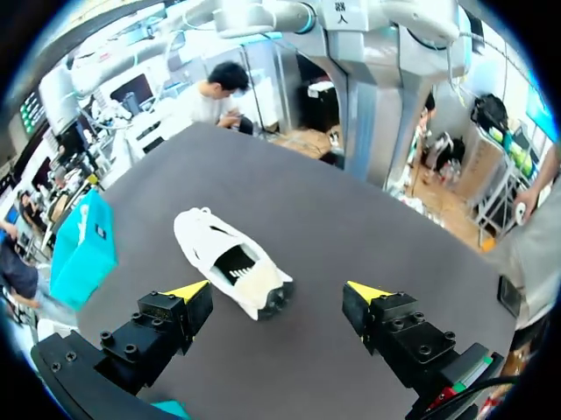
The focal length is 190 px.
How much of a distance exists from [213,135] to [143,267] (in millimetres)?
624

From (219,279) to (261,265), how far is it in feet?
0.262

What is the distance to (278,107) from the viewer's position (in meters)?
1.847

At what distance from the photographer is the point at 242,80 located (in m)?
0.889

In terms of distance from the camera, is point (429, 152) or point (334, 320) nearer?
point (334, 320)

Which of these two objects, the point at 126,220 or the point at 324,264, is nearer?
the point at 324,264

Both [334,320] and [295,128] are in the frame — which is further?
[295,128]

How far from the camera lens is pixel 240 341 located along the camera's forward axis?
250 millimetres

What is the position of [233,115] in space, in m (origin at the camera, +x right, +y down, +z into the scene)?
(-0.322, -0.702, 1.164)

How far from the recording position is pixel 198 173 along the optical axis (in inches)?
22.16

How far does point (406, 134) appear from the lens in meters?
0.541

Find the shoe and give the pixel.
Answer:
[230,263]

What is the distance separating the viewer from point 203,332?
262mm

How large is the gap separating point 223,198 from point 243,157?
18.2 cm

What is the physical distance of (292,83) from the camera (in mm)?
1568

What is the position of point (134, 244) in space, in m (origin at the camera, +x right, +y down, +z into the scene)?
(-0.419, 0.088, 0.414)

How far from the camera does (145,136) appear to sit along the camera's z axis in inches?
65.13

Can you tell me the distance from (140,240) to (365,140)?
0.839 metres
